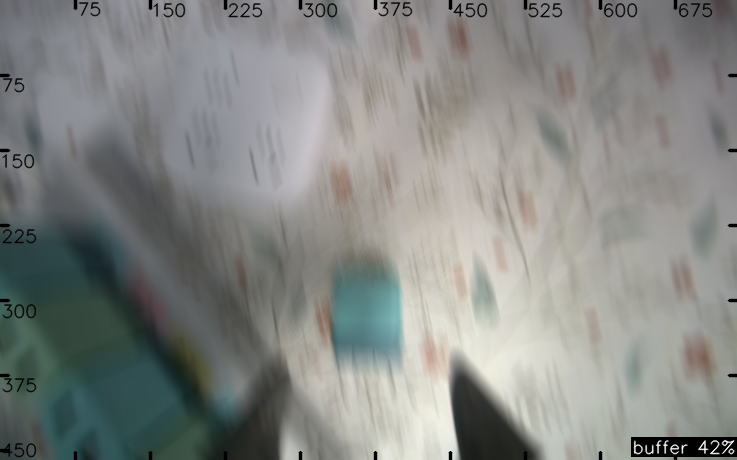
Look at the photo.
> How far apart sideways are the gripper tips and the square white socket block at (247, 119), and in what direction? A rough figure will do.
7 centimetres to the left
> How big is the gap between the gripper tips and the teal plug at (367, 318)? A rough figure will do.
6 centimetres
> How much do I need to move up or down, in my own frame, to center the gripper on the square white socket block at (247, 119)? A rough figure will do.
7 centimetres up
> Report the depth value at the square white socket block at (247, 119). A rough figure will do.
16 centimetres
